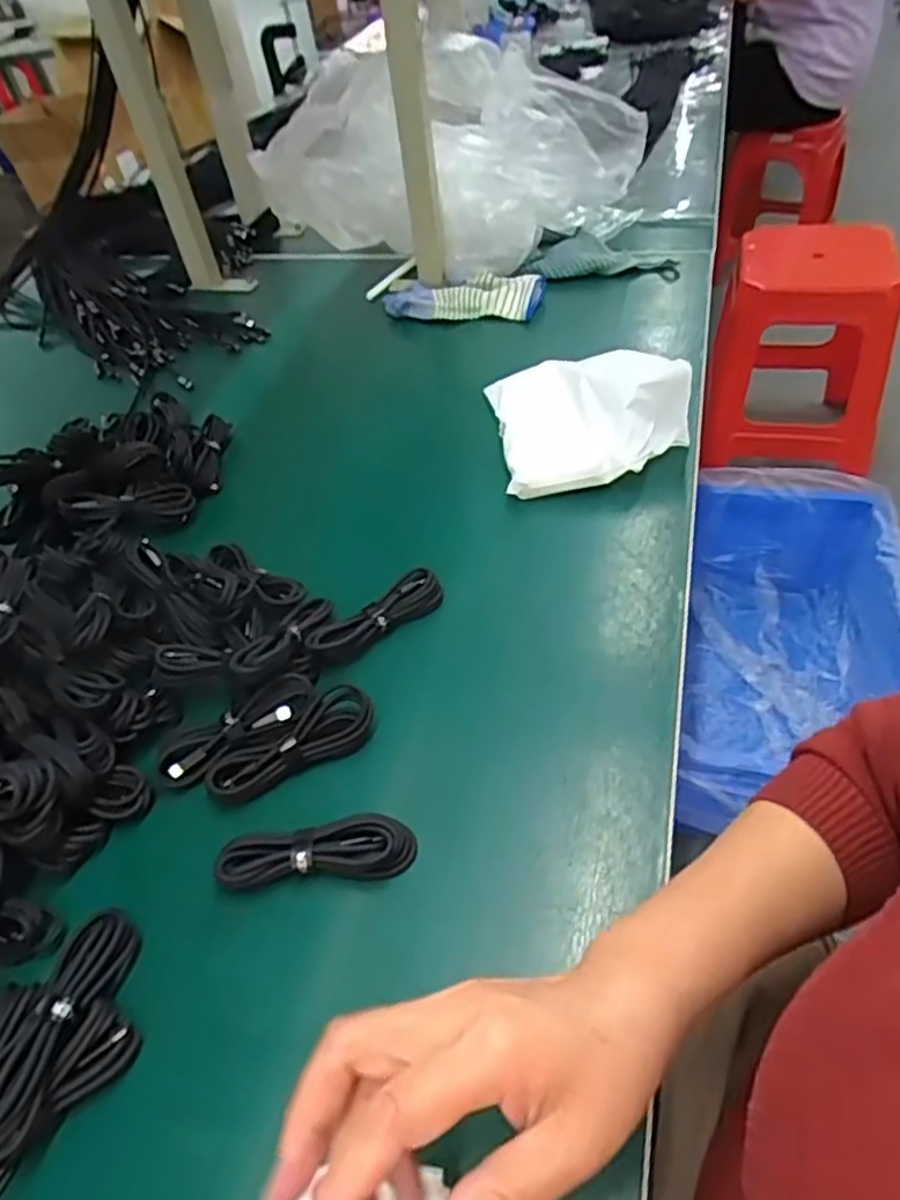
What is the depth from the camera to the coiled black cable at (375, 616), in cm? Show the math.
Opposite edges: (314, 659), (438, 581)
Physical span parallel to the image plane ~ 10.9 cm
Apparent span = sqrt((438 - 314)**2 + (659 - 581)**2) = 146 px
Focal length ~ 720 px
Distance = focal length * physical span / apparent span = 720 * 10.9 / 146 = 53.8 cm
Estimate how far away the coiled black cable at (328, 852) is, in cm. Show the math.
Opposite edges: (217, 859), (417, 843)
Physical span parallel to the image plane ~ 11.7 cm
Apparent span = sqrt((417 - 217)**2 + (859 - 843)**2) = 201 px
Distance = focal length * physical span / apparent span = 720 * 11.7 / 201 = 41.9 cm
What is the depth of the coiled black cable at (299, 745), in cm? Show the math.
Opposite edges: (206, 785), (373, 707)
Physical span parallel to the image plane ~ 11.9 cm
Apparent span = sqrt((373 - 206)**2 + (785 - 707)**2) = 184 px
Distance = focal length * physical span / apparent span = 720 * 11.9 / 184 = 46.6 cm
